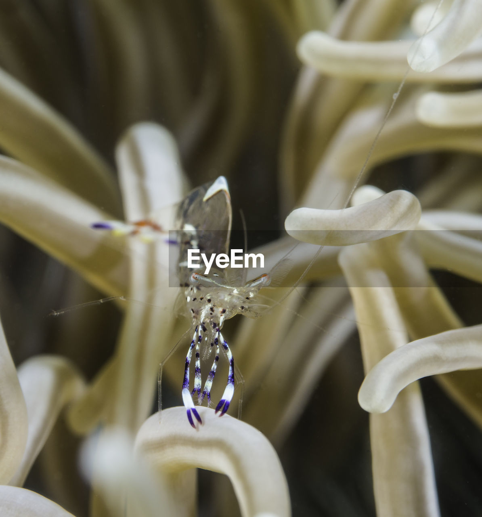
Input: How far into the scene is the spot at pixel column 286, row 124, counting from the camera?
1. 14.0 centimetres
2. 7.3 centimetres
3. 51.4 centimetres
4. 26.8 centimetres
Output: 2
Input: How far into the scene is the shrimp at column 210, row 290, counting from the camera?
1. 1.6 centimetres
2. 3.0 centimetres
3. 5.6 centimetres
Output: 3
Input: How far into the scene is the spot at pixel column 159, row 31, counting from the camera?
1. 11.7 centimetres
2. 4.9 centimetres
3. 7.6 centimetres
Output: 3
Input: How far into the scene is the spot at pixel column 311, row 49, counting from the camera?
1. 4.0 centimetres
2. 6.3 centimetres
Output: 2
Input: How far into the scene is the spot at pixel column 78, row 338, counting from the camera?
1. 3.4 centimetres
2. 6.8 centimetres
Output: 2
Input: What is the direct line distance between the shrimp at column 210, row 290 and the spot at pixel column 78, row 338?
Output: 2.0 centimetres
